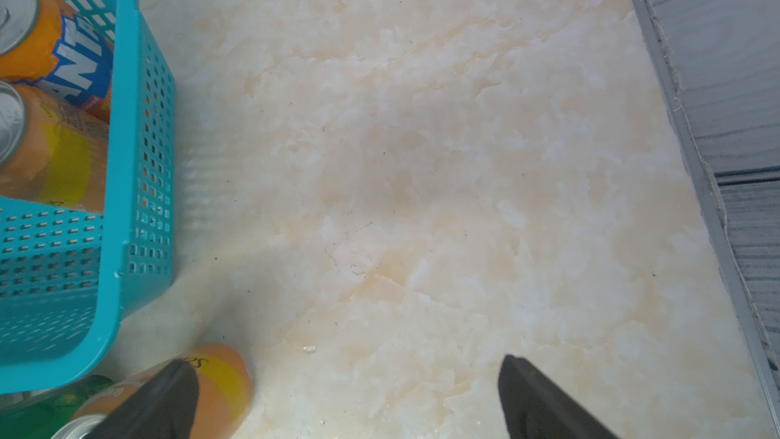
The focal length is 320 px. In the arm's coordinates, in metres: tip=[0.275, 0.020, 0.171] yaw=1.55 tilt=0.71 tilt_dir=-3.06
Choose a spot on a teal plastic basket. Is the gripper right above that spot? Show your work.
Teal plastic basket: pixel (11, 323)
Spot straight below the gripper: (368, 303)
Error right in the picture ≈ -0.263 m
Error up in the picture ≈ -0.014 m
Picture right, in the arm's axes = (cos(yaw), sin(yaw)) = (cos(1.55), sin(1.55)) = (0.021, 1.000)
Picture up, in the arm's axes = (-sin(yaw), cos(yaw)) = (-1.000, 0.021)
Move = error right · picture right + error up · picture up = -0.263 · (0.021, 1.000) + (-0.014) · (-1.000, 0.021) = (0.008, -0.263) m
Goal = tip + move = (0.275, 0.020) + (0.008, -0.263) = (0.283, -0.243) m
Length of the move = √(0.008² + (-0.263)²) = 0.263 m
Lined up (within 0.02 m)? 0.263 ≥ 0.02, so no
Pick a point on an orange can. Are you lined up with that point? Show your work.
Orange can: pixel (11, 139)
Spot straight below the gripper: (368, 303)
Error right in the picture ≈ -0.193 m
Error up in the picture ≈ 0.088 m
Picture right, in the arm's axes = (cos(yaw), sin(yaw)) = (cos(1.55), sin(1.55)) = (0.021, 1.000)
Picture up, in the arm's axes = (-sin(yaw), cos(yaw)) = (-1.000, 0.021)
Move = error right · picture right + error up · picture up = -0.193 · (0.021, 1.000) + 0.088 · (-1.000, 0.021) = (-0.092, -0.191) m
Goal = tip + move = (0.275, 0.020) + (-0.092, -0.191) = (0.183, -0.171) m
Length of the move = √((-0.092)² + (-0.191)²) = 0.212 m
Lined up (within 0.02 m)? 0.212 ≥ 0.02, so no
